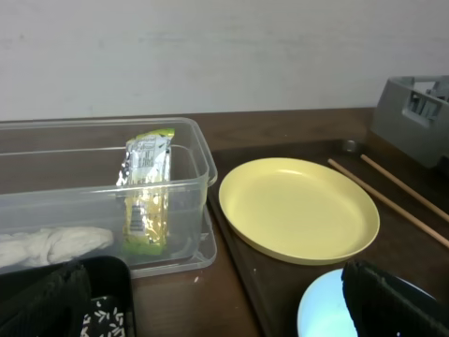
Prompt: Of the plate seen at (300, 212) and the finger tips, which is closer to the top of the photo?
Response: the plate seen at (300, 212)

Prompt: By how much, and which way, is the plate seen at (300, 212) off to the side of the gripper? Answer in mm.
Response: right: 104mm

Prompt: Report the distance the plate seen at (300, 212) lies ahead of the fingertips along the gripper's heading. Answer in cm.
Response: 23.7cm

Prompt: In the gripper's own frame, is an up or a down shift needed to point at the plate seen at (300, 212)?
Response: down

